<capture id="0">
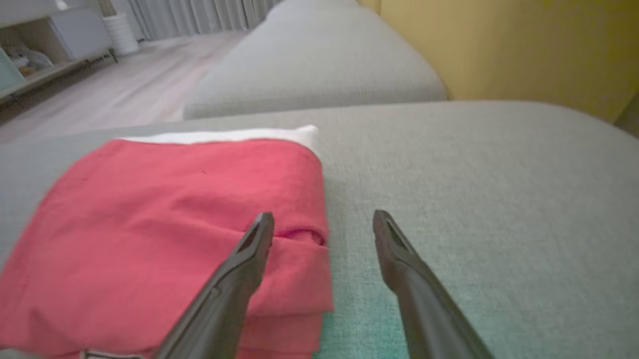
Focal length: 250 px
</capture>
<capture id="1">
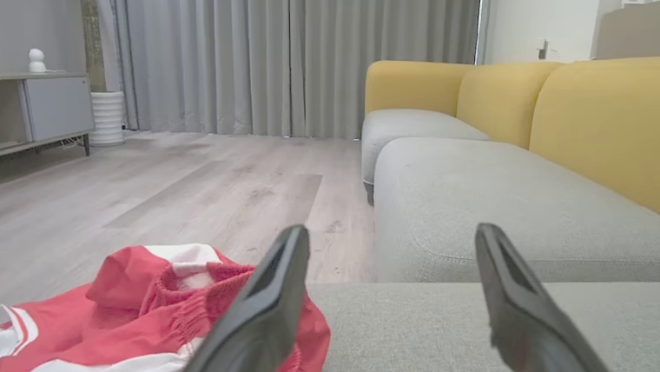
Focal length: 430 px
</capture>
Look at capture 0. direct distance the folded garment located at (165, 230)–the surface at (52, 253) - 5.8 centimeters
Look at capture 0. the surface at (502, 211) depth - 16.8 centimeters
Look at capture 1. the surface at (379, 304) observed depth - 40.8 centimeters
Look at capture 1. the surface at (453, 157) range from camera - 116.7 centimeters
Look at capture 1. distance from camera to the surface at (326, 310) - 39.8 centimeters
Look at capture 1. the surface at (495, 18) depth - 300.8 centimeters
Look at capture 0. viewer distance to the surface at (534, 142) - 23.2 centimeters
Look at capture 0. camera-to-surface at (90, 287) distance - 9.7 centimeters
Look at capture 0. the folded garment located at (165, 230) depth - 11.4 centimeters
